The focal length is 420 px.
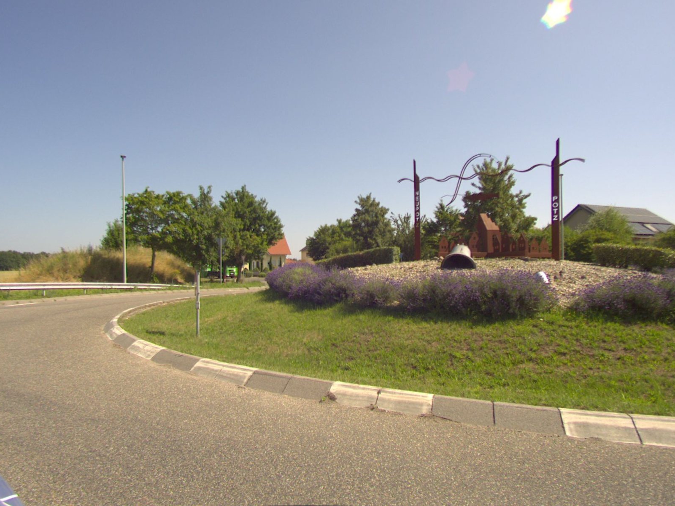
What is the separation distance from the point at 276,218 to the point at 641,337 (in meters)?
41.1

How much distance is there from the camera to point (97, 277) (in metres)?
30.9

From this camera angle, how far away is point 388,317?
314 inches

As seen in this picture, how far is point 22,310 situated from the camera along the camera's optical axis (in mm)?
14878

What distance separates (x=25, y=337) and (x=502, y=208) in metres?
35.0

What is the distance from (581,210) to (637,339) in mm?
48192

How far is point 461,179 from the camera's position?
14.3m

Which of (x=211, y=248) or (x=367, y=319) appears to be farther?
(x=211, y=248)

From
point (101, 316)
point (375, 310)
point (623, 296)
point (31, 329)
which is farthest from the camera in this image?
point (101, 316)

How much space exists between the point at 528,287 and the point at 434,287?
1.52 meters

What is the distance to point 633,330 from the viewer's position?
21.9 feet

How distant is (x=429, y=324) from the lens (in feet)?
24.1

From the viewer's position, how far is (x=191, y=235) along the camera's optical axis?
32.7 m

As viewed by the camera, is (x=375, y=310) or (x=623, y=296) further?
(x=375, y=310)

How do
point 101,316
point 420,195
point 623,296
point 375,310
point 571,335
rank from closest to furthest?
point 571,335 < point 623,296 < point 375,310 < point 101,316 < point 420,195

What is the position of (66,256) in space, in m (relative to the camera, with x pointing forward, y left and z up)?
(31.78, 21.40, -0.23)

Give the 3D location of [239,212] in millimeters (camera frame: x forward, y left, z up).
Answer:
(43715, 10354, 4115)

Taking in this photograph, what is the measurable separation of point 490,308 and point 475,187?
113 feet

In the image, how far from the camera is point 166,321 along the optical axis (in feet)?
37.2

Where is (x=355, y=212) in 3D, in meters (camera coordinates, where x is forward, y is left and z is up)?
(56.53, -2.24, 5.29)

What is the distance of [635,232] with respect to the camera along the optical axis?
3871 centimetres

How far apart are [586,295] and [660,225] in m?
52.6

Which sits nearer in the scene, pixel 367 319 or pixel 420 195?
pixel 367 319
